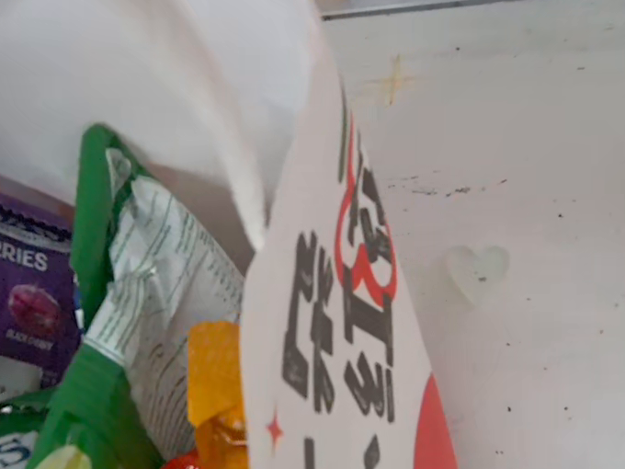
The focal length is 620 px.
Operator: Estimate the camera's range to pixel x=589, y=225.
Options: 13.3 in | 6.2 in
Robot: 13.3 in
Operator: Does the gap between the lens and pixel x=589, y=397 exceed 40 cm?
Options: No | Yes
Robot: No
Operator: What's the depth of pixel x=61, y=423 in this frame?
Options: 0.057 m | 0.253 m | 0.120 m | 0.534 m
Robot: 0.120 m
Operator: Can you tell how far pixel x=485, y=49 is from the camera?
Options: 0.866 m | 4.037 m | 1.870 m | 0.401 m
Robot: 0.401 m
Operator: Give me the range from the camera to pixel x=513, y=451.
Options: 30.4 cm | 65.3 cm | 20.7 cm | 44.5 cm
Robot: 30.4 cm
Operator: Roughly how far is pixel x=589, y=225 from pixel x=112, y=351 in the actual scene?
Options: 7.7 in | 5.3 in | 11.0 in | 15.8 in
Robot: 11.0 in
